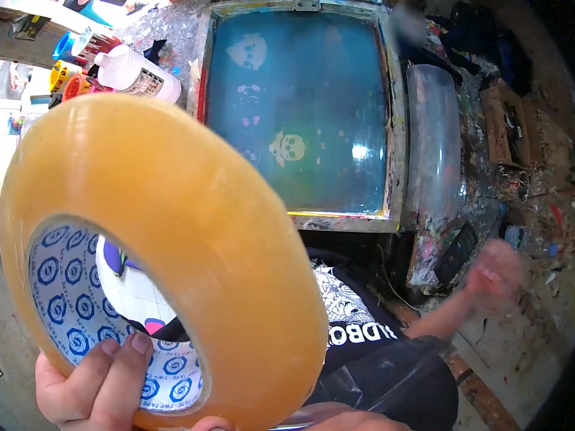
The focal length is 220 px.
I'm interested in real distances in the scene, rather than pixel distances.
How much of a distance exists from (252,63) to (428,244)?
57.5 centimetres

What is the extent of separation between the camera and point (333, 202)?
45.7 centimetres

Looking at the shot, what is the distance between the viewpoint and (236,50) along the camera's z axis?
0.394 meters

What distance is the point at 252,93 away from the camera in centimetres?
41.6

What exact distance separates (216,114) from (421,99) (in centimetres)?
46.3

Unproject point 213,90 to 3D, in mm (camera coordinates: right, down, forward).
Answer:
(-158, -283, 417)

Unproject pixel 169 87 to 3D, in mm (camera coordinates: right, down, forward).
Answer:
(-247, -280, 369)

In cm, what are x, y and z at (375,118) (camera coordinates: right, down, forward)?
(19.4, -20.5, 41.5)

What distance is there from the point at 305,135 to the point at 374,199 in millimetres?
200

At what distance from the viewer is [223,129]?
0.436 metres

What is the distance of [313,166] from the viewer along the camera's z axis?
0.444m

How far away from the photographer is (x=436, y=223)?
0.443 metres

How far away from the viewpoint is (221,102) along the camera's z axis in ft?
1.385

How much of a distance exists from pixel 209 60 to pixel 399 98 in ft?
1.396

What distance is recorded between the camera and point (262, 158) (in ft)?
1.458

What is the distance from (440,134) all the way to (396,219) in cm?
23.3

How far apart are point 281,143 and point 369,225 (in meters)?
0.244

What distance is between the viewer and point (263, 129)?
43.2 centimetres
